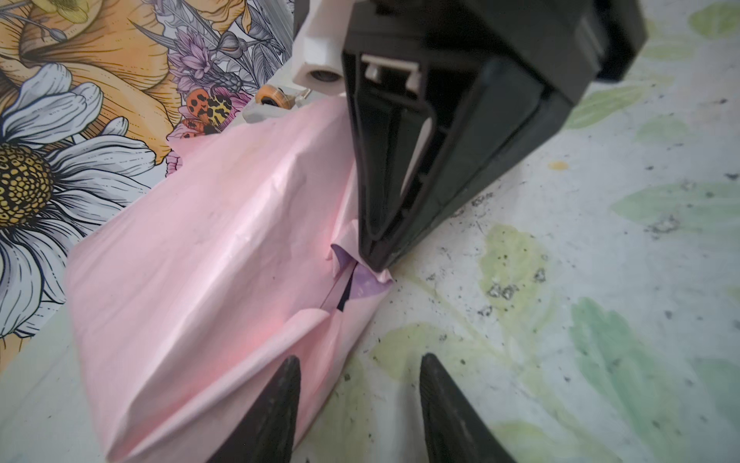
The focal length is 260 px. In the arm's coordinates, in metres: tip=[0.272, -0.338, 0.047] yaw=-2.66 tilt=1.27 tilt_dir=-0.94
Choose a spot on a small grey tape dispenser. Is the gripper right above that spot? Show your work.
Small grey tape dispenser: pixel (272, 102)
Going straight down, the gripper lands at: (392, 395)
Error right in the image ≈ -0.102 m
Error up in the image ≈ 0.282 m
Image right, in the arm's axes = (cos(yaw), sin(yaw)) = (cos(-2.66), sin(-2.66)) = (-0.886, -0.463)
Image up, in the arm's axes = (-sin(yaw), cos(yaw)) = (0.463, -0.886)
Move = error right · image right + error up · image up = -0.102 · (-0.886, -0.463) + 0.282 · (0.463, -0.886) = (0.221, -0.203) m
Goal = tip + move = (0.272, -0.338) + (0.221, -0.203) = (0.493, -0.541) m
Length of the move = √(0.221² + (-0.203)²) = 0.300 m
Lined up (within 0.02 m)? 0.300 ≥ 0.02, so no
